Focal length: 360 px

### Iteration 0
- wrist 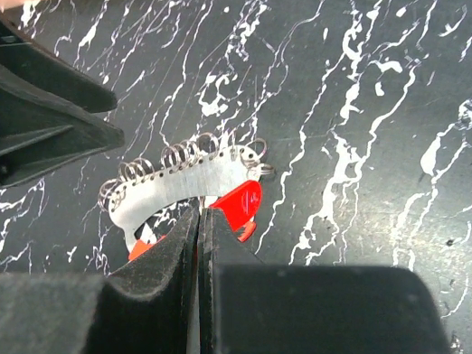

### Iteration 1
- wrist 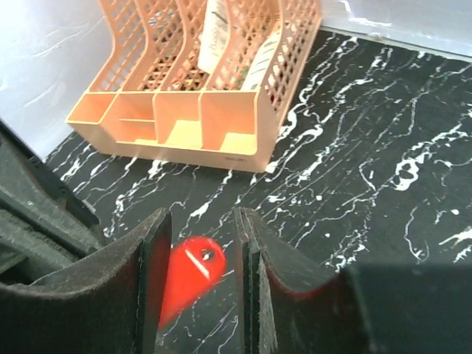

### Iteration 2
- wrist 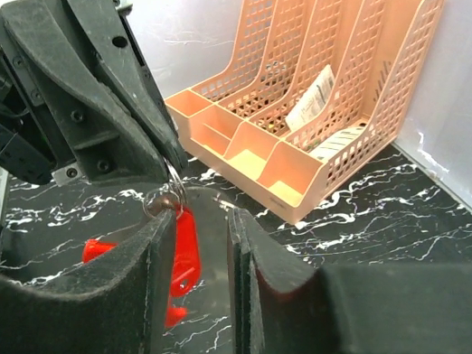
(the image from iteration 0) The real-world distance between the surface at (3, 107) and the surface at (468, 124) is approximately 29.5 cm.
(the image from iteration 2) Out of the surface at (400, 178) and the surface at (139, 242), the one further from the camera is the surface at (400, 178).
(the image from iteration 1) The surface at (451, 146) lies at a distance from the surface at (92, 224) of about 38.6 cm.
